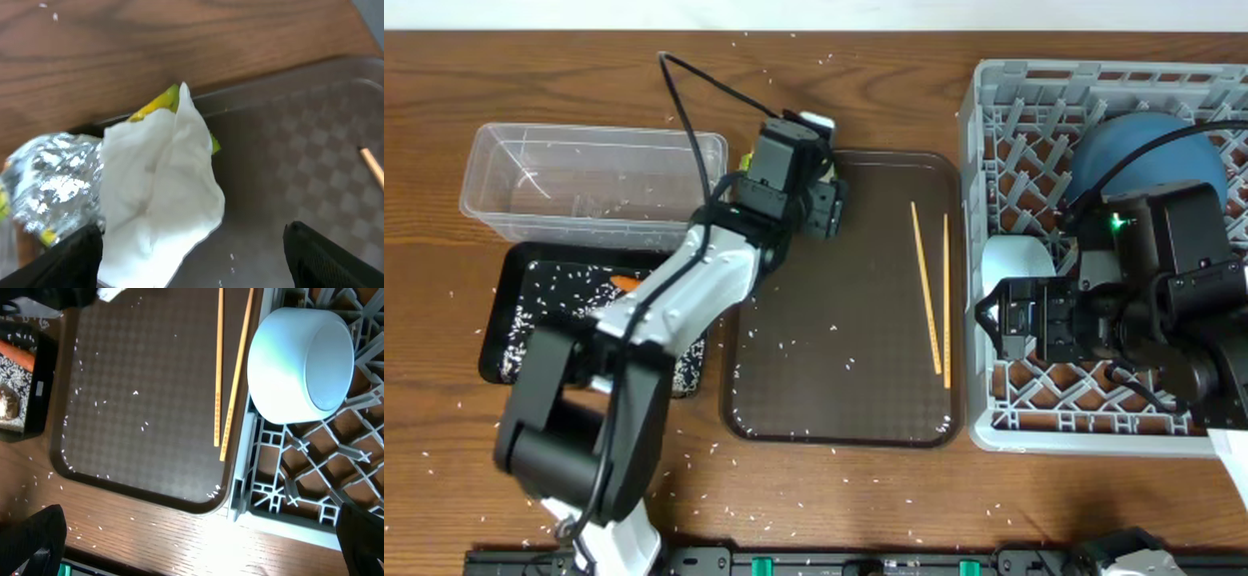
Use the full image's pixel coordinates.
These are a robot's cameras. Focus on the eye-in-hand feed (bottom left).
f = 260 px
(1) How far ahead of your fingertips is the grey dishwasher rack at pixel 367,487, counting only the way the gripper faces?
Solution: Approx. 178 millimeters.
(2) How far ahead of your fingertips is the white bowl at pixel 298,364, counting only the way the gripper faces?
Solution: Approx. 146 millimeters.
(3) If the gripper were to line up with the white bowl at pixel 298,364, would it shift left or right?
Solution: Right.
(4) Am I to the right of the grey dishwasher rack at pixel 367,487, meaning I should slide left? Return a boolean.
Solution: False
